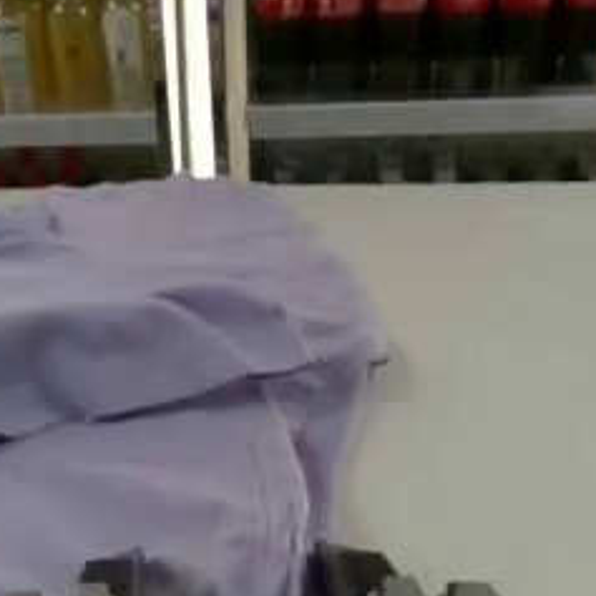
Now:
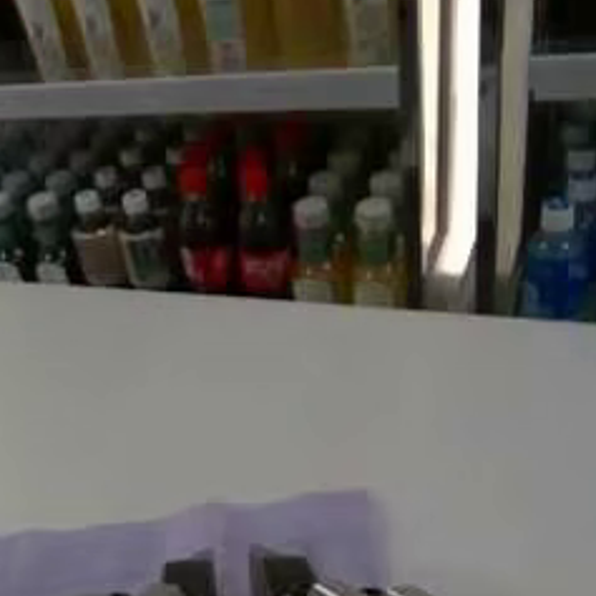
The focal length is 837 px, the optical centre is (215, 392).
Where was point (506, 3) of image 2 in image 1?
[227, 70]
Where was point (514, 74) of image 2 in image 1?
[236, 117]
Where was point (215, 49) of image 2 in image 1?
[7, 95]
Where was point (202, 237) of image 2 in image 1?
out of view
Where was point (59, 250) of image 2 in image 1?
out of view
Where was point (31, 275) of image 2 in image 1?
out of view
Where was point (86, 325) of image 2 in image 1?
out of view
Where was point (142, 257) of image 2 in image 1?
out of view
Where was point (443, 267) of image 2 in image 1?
hidden
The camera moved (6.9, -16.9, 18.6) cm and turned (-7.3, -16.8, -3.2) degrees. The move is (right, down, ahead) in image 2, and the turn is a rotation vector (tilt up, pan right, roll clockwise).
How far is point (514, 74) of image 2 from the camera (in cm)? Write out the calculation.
In image 1: (236, 117)
Lens distortion: small
With the camera's turn undone = (236, 117) rotated by (7.3, 16.8, 3.2) degrees = (520, -19)
Shift in y = -19 - 74 = -93 px
Pixels from centre = -19 - 392 = -411 px
Depth = (focal length * move down - pixels from centre * move ahead) / shift = (837 * (-16.9) - (-411) * 18.6) / (-93) = (-14145.3 - (-7644.6)) / (-93) = -6500.7 / (-93) = 69.9 cm
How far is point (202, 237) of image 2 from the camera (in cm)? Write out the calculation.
In image 1: out of view, so can't triangulate
Depth: about 97.2 cm
